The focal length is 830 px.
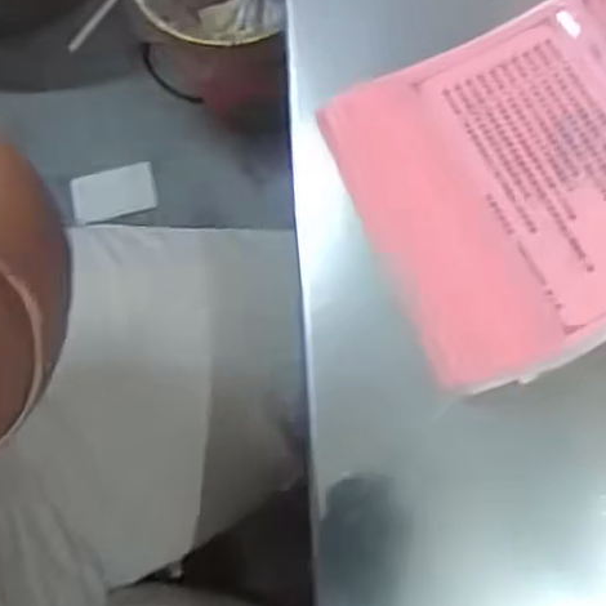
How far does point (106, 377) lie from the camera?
477 mm

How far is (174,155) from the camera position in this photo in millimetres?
1071

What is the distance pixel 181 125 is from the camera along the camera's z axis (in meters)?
1.087

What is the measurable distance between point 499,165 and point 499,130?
15mm

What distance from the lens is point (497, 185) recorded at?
304 mm

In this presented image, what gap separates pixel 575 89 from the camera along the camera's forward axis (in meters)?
0.308

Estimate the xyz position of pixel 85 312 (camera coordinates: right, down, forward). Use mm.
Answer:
(-120, 2, 483)

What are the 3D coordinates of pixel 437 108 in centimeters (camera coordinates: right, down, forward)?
(5.3, -7.7, 31.2)

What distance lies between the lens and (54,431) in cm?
46.5

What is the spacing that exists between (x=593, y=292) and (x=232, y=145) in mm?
841

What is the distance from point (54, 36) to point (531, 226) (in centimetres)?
90.2

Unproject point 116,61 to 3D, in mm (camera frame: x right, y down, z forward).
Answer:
(-246, -324, 1087)

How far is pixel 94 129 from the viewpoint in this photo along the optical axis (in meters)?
1.066

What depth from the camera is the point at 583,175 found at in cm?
30.1

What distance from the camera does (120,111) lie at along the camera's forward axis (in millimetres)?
1082

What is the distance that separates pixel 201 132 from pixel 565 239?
853 millimetres
